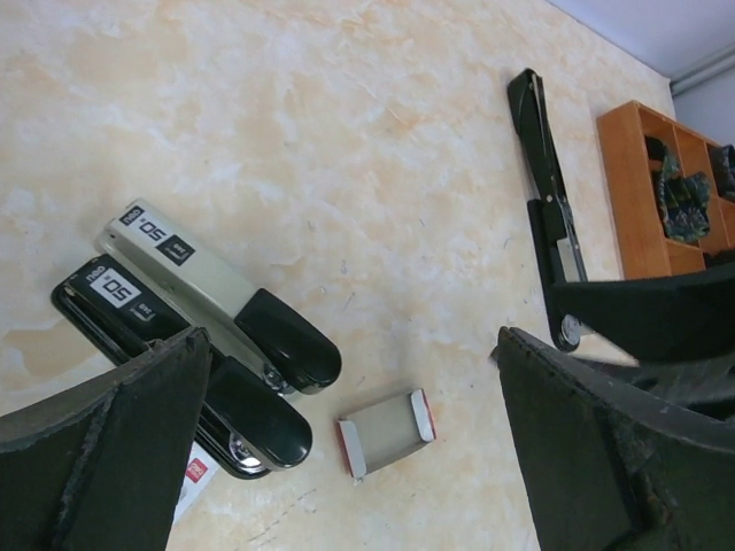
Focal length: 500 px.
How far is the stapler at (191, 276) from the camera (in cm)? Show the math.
Actual span ≈ 14.0 cm
Edges: (117, 218), (329, 384)
Span in pixels = sqrt((329 - 117)^2 + (384 - 218)^2) = 269 px
Depth = focal length * actual span / span in pixels = 500 * 14.0 / 269 = 26.0 cm
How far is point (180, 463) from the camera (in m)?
0.124
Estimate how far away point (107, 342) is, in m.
0.259
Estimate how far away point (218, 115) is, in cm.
33.6
